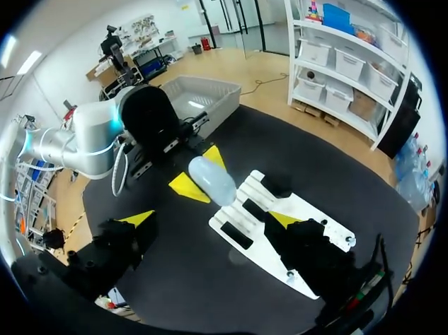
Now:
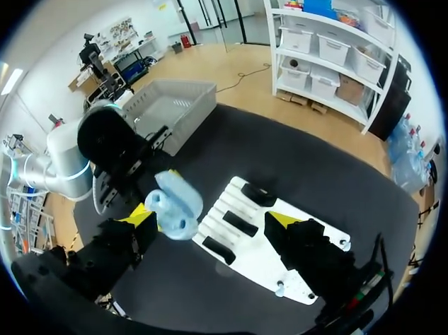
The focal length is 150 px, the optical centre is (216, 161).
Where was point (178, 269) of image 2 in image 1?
[191, 255]
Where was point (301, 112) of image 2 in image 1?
[314, 123]
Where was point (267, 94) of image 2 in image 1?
[283, 103]
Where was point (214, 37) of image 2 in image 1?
[234, 42]
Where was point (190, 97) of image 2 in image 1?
[214, 96]
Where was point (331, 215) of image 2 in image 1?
[339, 215]
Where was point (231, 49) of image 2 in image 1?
[250, 55]
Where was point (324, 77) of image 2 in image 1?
[338, 91]
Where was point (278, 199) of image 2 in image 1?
[293, 194]
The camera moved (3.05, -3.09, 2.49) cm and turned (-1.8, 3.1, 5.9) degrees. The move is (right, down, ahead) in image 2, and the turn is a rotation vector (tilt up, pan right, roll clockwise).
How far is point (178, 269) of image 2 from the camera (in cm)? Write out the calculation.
Same point in image 1: (191, 255)
Lens distortion: too large to triangulate
Estimated depth ≈ 24.0 cm
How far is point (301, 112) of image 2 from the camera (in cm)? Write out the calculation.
Same point in image 1: (314, 123)
Lens distortion: too large to triangulate
Estimated depth ≈ 128.9 cm
